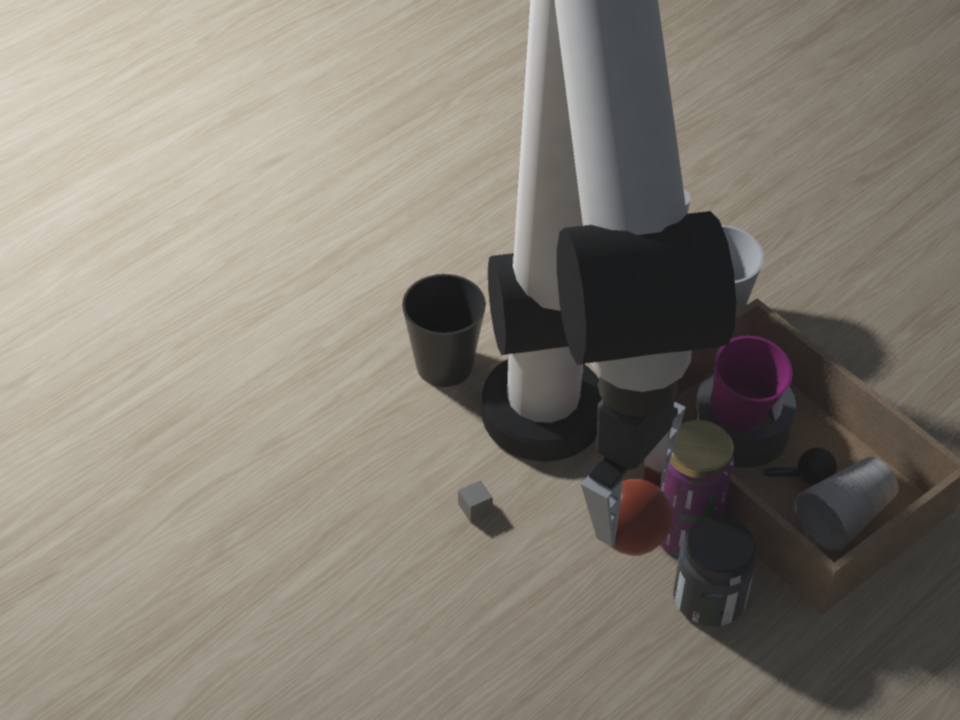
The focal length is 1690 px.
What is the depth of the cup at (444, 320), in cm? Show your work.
Physical size ~ 12.2 cm
Opposite edges: (444, 274), (444, 386)
Size in the image = 386 - 274 = 112 px
Distance = focal length * physical size / size in the image = 1690 * 12.2 / 112 = 184.1 cm
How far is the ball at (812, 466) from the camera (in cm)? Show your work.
Physical size ~ 3.8 cm
Opposite edges: (799, 473), (832, 456)
Size in the image = sqrt((832 - 799)**2 + (473 - 456)**2) = 37 px
Distance = focal length * physical size / size in the image = 1690 * 3.8 / 37 = 173.6 cm
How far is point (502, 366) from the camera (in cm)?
182.8
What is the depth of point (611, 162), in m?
1.210
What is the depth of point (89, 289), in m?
1.944
